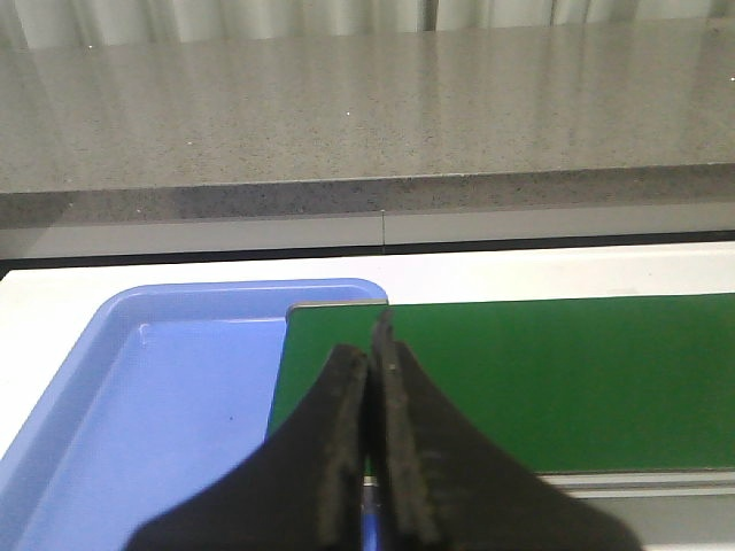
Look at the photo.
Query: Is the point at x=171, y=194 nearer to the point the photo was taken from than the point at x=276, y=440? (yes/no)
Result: no
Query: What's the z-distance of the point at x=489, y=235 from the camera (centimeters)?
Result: The distance from the camera to the point at x=489, y=235 is 60.4 centimetres.
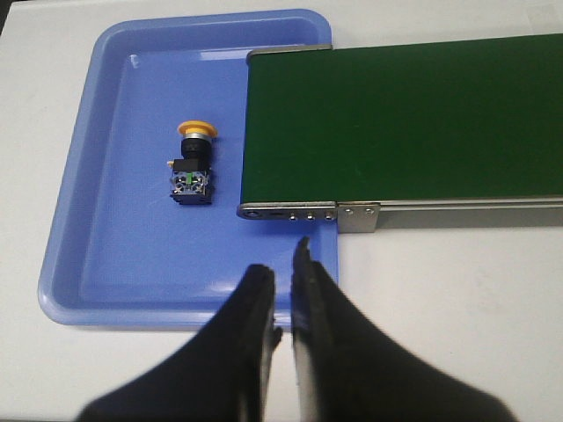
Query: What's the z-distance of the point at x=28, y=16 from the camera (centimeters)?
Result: The distance from the camera to the point at x=28, y=16 is 54.2 centimetres.
